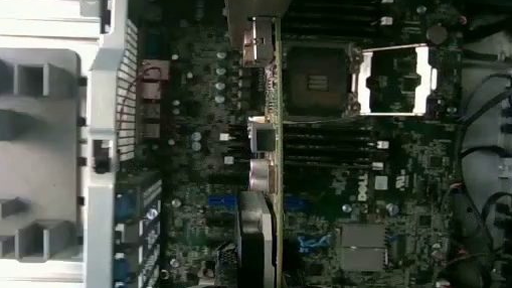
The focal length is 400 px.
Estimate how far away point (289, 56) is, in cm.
37.5
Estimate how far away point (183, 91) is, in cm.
37.4
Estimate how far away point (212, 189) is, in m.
0.38
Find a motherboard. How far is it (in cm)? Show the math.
Position in the image: (359, 95)
Edge pixels: (144, 137), (452, 145)
Size in pixels = √((452 - 144)² + (145 - 137)²) = 308 px
Physical size ≈ 29.6 cm
Distance = focal length × physical size / size in pixels = 400 × 29.6 / 308 = 38.4 cm
